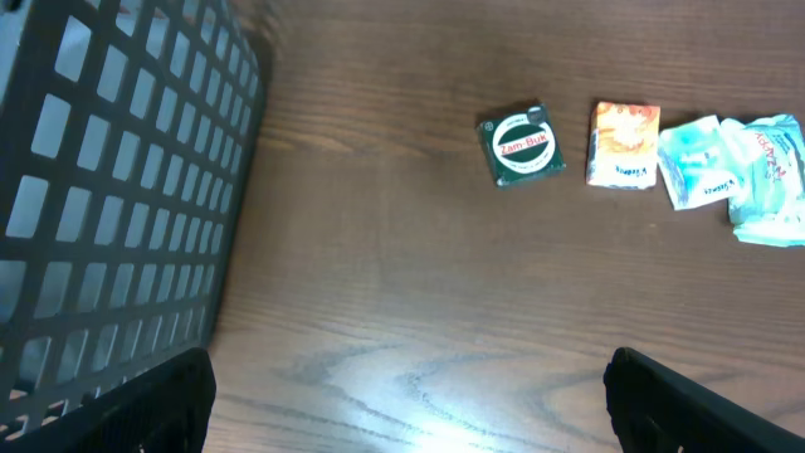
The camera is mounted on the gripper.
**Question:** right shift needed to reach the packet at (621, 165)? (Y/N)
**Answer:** Y

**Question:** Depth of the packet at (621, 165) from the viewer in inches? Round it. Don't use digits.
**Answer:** Fourteen inches

